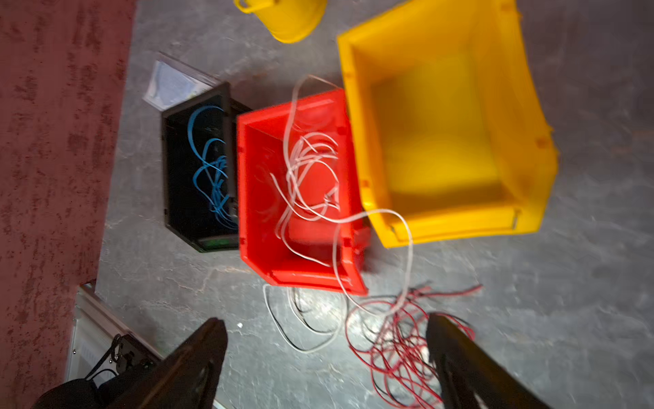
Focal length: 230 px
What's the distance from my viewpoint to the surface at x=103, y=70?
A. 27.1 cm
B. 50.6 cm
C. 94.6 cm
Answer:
B
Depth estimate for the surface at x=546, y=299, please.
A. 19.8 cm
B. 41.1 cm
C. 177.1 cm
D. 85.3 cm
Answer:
A
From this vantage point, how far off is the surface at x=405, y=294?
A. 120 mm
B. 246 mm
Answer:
B
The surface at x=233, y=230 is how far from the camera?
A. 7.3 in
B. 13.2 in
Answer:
B
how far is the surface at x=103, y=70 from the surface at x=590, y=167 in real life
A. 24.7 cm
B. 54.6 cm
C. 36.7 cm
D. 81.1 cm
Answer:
D
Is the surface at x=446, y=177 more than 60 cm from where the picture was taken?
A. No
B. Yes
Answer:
A
